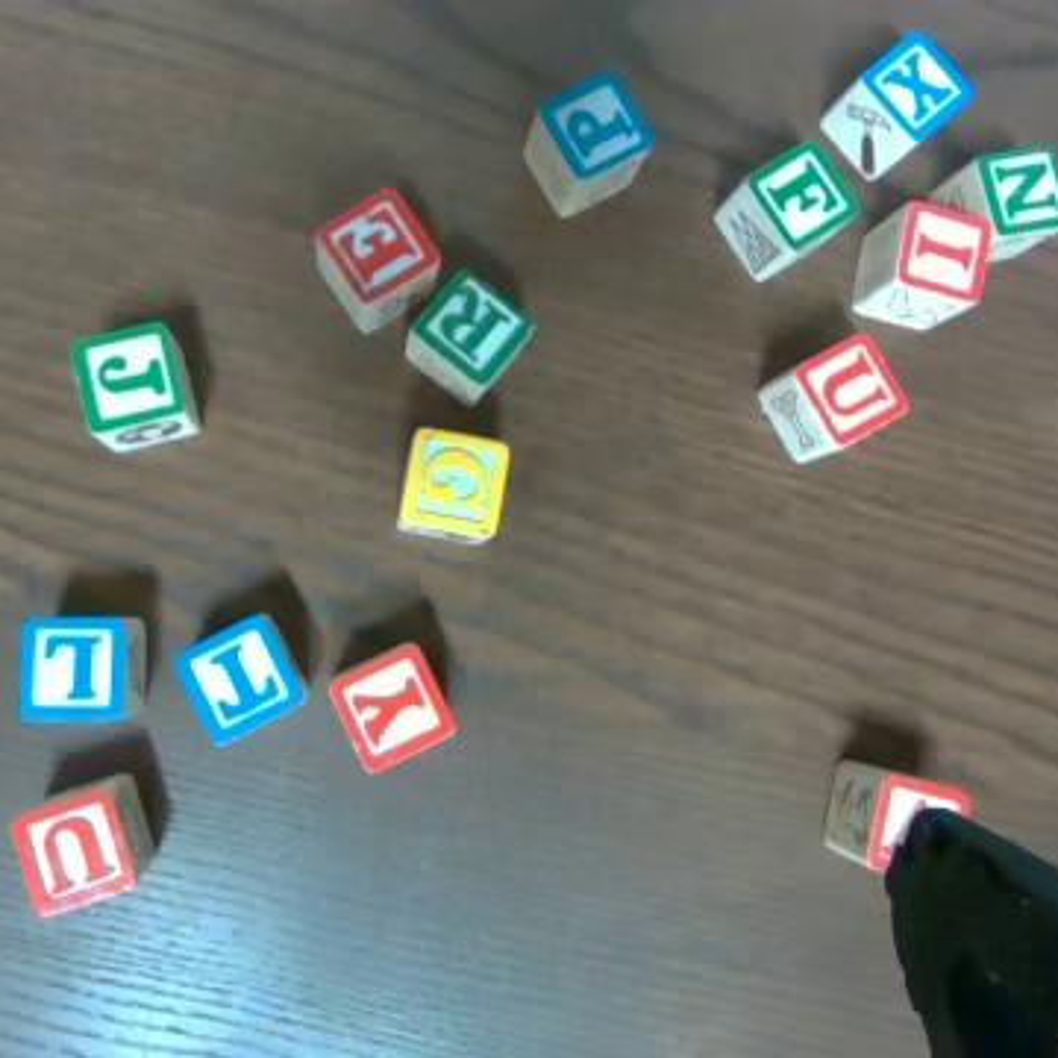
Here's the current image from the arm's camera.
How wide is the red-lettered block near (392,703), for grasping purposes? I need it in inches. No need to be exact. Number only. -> 1
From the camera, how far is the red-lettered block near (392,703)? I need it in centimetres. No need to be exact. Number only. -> 29
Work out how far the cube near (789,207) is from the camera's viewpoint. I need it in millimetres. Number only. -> 311
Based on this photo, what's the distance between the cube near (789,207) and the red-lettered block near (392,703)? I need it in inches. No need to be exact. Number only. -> 8
